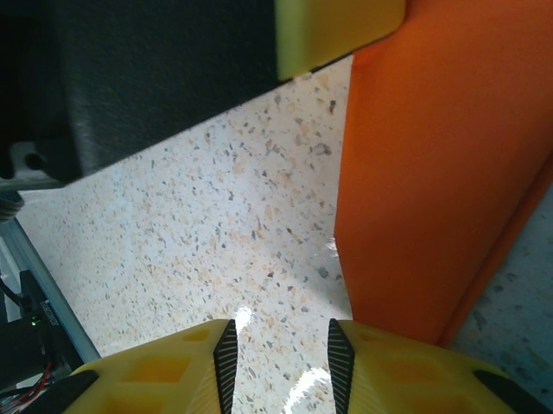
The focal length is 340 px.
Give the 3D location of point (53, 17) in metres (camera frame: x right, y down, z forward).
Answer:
(-0.031, -0.026, 0.046)

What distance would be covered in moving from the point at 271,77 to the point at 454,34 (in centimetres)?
4.2

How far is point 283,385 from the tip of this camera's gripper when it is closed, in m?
0.043

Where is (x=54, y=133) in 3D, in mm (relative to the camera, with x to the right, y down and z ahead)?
(-40, -14, 60)

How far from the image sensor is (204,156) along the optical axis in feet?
0.441

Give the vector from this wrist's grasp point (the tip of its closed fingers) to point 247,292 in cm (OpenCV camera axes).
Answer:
(-1.3, -0.3, 3.7)

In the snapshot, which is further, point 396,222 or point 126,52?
point 396,222

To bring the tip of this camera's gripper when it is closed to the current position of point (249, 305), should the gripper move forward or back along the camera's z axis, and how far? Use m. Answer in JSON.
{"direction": "forward", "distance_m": 0.037}

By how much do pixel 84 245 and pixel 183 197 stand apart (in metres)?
0.155

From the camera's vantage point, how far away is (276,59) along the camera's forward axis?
0.051m

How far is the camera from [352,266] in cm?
9.4

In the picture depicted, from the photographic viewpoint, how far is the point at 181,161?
0.478ft

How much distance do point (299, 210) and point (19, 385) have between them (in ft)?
1.364

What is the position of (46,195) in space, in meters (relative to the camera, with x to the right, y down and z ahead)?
(-0.215, -0.014, 0.311)

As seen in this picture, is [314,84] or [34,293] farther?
[34,293]

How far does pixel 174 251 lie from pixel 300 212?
0.083 meters

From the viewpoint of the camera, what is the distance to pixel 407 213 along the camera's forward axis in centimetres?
8.0

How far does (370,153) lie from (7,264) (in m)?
0.636

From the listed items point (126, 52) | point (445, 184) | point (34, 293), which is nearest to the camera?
point (126, 52)

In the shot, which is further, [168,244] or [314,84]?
[168,244]

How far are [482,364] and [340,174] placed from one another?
53mm

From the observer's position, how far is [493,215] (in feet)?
0.225

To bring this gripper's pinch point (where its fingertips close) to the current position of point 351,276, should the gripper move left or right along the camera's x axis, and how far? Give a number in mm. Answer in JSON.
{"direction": "right", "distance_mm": 19}

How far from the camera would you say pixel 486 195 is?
0.069 m

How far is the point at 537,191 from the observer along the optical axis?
6.4 cm

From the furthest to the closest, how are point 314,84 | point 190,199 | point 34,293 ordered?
point 34,293 → point 190,199 → point 314,84

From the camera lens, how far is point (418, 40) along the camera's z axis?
7.2cm
